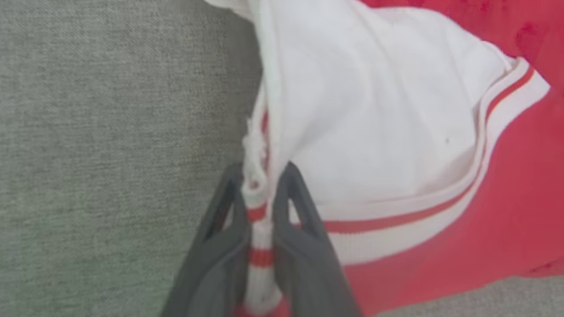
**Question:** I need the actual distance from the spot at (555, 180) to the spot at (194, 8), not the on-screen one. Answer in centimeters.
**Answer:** Straight-line distance, the spot at (555, 180) to the spot at (194, 8): 17.3 cm.

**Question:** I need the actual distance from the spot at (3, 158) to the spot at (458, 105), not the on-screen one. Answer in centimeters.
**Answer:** Straight-line distance, the spot at (3, 158) to the spot at (458, 105): 15.5 cm.

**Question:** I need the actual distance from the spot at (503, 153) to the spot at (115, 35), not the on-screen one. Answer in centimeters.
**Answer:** Straight-line distance, the spot at (503, 153) to the spot at (115, 35): 16.4 cm.

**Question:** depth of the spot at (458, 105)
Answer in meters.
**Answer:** The range from the camera to the spot at (458, 105) is 0.149 m.

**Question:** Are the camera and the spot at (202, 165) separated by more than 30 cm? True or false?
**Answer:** False

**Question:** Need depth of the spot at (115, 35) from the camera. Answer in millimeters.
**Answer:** Looking through the camera, the spot at (115, 35) is about 148 mm away.

